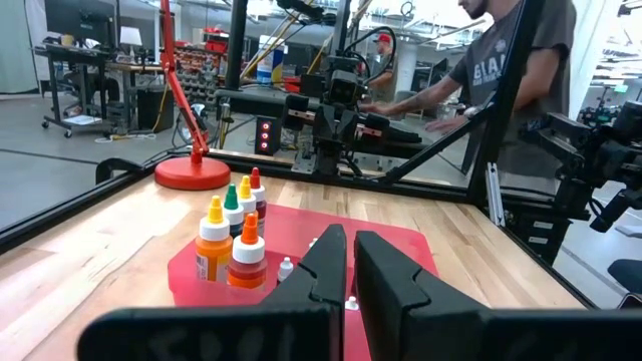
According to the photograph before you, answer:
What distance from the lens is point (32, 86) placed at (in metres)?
3.844

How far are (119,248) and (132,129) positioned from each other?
3.617 metres

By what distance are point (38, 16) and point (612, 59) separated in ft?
20.218

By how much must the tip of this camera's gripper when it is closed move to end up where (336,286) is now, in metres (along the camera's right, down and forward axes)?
(-0.008, 0.002, -0.044)

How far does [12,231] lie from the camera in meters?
0.350

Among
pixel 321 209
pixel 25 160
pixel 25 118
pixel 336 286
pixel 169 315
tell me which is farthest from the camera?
pixel 25 118

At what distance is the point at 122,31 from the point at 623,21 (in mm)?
5002

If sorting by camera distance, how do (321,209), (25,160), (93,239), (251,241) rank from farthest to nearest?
(25,160)
(321,209)
(93,239)
(251,241)

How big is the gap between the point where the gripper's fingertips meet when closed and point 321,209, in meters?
0.412

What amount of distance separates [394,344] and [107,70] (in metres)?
4.172

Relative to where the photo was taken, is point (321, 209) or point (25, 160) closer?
point (321, 209)

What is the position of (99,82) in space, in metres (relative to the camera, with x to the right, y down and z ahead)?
(-2.368, -1.065, 3.399)

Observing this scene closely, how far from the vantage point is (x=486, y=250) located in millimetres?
467

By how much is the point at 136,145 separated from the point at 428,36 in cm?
328.8

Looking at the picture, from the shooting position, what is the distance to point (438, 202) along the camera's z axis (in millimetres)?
620

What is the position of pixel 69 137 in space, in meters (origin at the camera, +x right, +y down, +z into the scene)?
(-2.219, -0.398, 2.806)

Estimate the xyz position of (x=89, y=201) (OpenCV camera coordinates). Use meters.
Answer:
(-0.316, 0.024, 0.435)

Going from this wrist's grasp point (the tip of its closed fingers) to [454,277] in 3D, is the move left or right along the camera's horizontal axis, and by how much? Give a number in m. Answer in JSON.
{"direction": "right", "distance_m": 0.150}

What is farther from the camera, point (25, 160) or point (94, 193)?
point (25, 160)

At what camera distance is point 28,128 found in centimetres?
287.0

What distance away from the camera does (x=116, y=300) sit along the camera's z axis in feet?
0.944

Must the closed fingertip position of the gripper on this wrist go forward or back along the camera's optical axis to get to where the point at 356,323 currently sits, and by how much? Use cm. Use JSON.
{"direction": "forward", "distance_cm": 19.0}

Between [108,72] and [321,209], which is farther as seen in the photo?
[108,72]

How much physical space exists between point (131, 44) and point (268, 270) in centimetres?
400.9

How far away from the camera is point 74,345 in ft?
0.796

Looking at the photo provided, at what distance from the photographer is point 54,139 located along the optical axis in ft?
8.861

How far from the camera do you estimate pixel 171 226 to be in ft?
1.342
